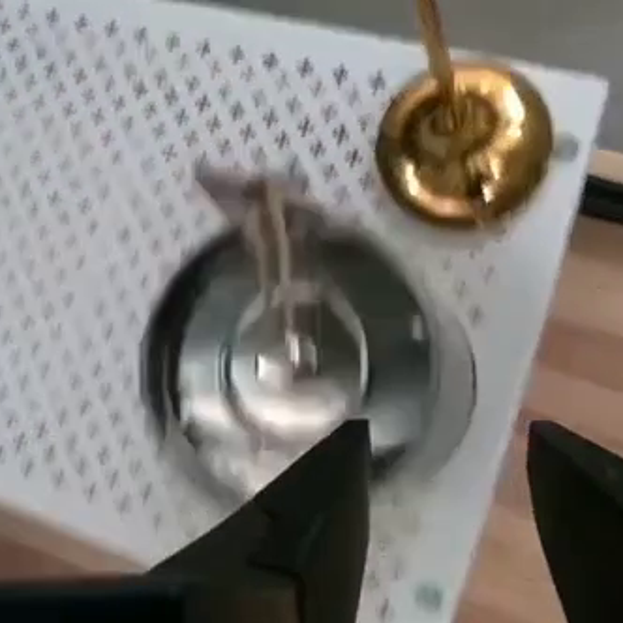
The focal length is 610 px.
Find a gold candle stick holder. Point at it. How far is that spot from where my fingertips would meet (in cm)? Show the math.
Where the fingertips would meet: pixel (459, 443), depth ≈ 10.9 cm
Gold candle stick holder: pixel (462, 149), depth ≈ 21.6 cm
Forward = object depth − fingertip depth = 21.6 − 10.9 = 10.7 cm
Right of the fingertips ≈ 1.2 cm
Down from the fingertips ≈ -8.7 cm
Distance = √(forward² + right² + down²) = √(10.7² + 1.2² + (-8.7)²) = 13.8 cm
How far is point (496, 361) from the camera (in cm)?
22.3
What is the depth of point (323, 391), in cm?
14.7
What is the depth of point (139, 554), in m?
0.239
